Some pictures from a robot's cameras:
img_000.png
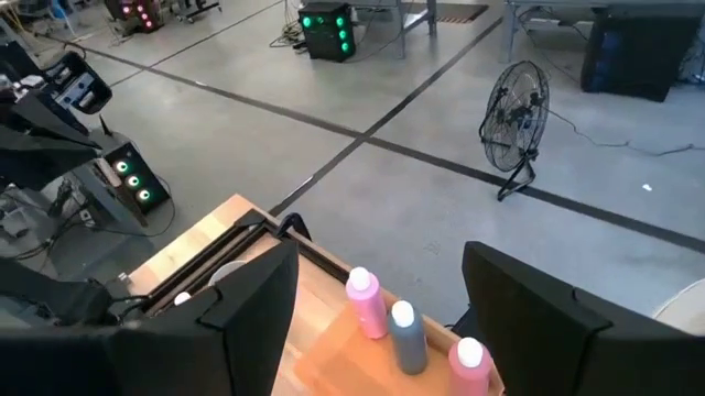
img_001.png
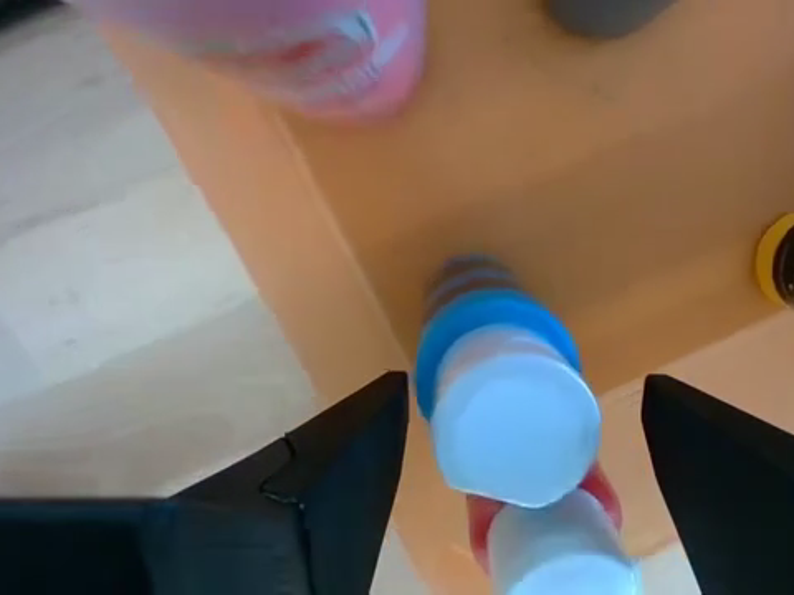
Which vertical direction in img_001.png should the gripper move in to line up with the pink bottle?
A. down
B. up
B
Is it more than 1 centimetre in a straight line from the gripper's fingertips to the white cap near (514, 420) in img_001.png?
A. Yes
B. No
A
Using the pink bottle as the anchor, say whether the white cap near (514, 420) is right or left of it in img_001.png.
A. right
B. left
A
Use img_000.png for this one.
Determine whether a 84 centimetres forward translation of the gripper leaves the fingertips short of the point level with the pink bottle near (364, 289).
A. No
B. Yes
A
